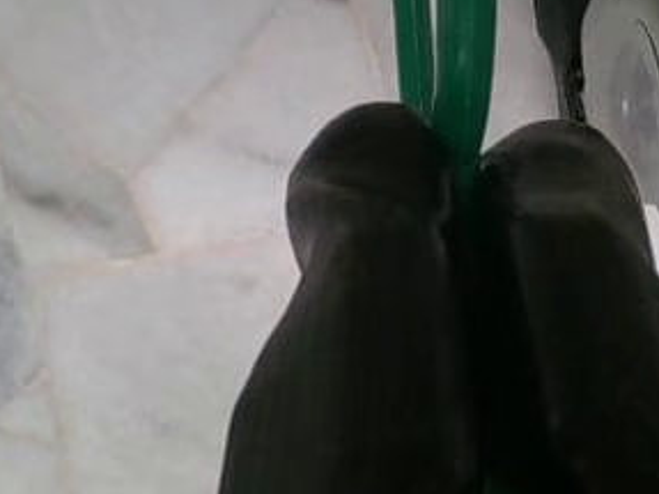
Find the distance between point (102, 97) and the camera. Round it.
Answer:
~65 centimeters
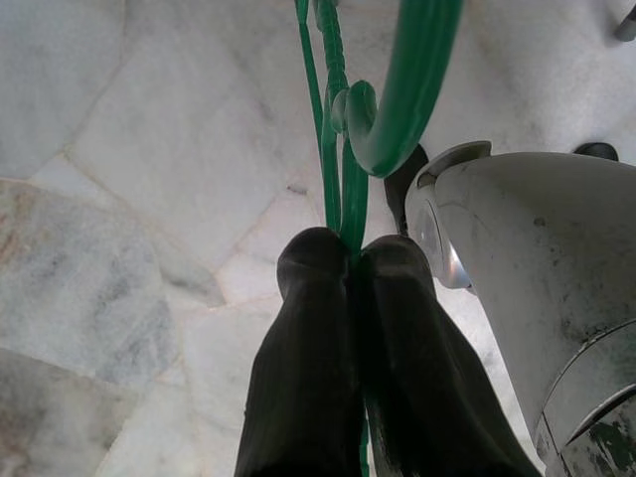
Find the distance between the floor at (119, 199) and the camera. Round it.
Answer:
~66 centimeters
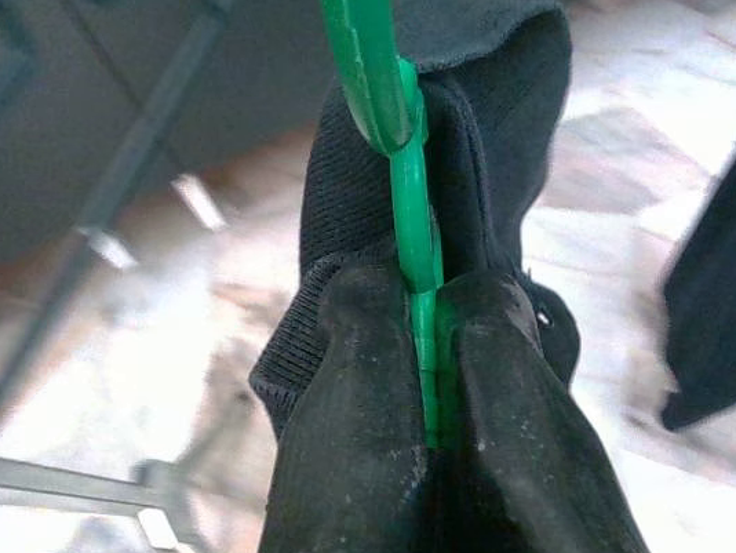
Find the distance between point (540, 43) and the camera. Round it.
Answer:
~11 centimeters
